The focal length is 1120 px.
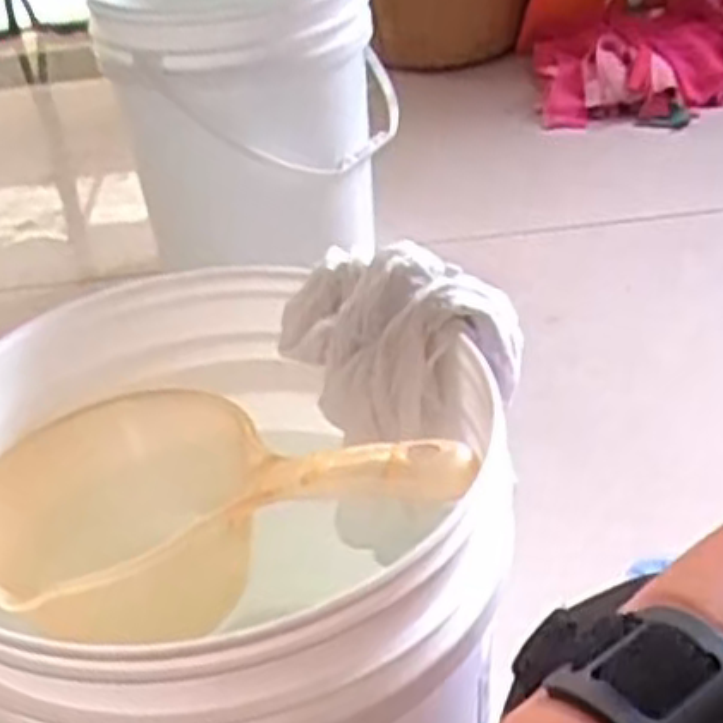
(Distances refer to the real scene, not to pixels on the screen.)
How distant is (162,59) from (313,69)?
14.5 centimetres

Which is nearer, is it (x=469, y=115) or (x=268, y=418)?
(x=268, y=418)

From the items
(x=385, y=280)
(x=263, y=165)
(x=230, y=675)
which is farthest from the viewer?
(x=263, y=165)

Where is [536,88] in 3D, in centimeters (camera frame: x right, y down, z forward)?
(22.7, -35.3, 146.7)

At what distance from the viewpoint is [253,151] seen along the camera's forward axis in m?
1.090

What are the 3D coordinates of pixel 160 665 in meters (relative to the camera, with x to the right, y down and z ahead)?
(-0.078, 0.118, 0.432)

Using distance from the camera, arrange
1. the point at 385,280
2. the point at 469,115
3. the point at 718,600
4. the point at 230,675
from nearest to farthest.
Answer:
the point at 718,600, the point at 230,675, the point at 385,280, the point at 469,115

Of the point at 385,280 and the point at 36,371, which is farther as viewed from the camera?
the point at 36,371

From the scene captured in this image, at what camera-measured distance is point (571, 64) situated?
1.460 meters

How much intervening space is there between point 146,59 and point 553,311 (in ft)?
1.582

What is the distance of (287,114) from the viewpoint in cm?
105.4

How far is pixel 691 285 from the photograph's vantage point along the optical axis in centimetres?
122.6

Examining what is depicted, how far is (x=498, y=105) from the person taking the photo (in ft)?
4.716

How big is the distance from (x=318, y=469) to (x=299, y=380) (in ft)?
0.534

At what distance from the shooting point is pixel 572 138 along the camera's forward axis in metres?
1.456

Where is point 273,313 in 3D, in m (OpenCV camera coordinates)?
(-0.051, -0.028, 0.652)

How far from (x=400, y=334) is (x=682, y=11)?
1.051 m

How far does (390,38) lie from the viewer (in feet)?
5.321

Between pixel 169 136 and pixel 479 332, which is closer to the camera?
pixel 479 332

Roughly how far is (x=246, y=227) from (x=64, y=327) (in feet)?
1.826

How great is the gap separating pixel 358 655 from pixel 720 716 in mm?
242

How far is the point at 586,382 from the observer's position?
1.099 meters

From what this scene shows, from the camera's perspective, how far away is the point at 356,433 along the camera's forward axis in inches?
24.01
